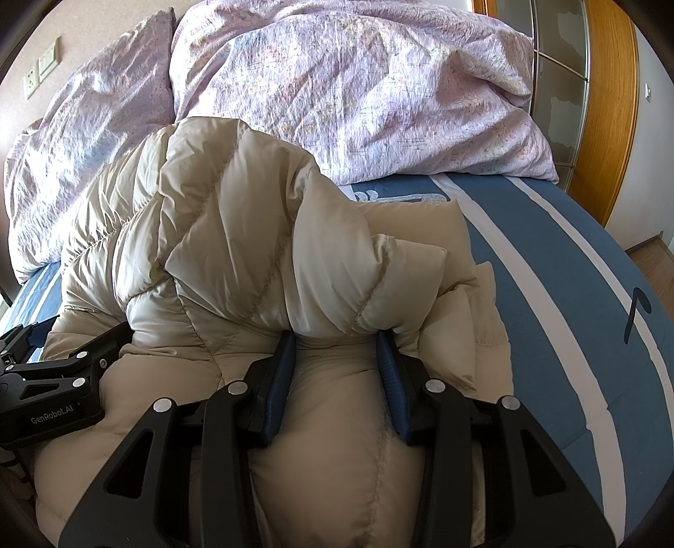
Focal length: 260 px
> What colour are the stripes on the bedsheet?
White
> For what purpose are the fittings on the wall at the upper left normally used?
They are normally used as electrical outlets or switches.
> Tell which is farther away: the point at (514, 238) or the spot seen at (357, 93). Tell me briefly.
The spot seen at (357, 93), I'd say.
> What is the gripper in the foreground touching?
A quilted, padded garment or cover
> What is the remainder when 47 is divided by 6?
Five
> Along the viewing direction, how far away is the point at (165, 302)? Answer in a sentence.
The camera is 3.9 inches from the point at (165, 302).
